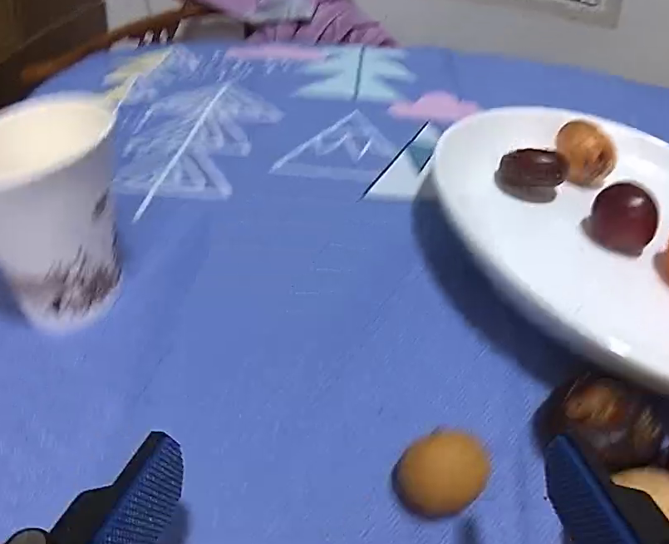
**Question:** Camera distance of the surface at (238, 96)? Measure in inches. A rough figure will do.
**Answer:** ~15 inches

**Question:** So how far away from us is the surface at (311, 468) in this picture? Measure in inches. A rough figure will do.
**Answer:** ~6 inches

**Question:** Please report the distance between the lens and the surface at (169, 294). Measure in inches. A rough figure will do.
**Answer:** ~9 inches

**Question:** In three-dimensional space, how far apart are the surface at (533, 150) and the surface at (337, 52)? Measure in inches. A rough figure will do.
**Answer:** ~10 inches

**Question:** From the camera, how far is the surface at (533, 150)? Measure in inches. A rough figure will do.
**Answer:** ~11 inches

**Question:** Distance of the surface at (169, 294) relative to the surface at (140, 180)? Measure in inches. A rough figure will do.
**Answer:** ~4 inches

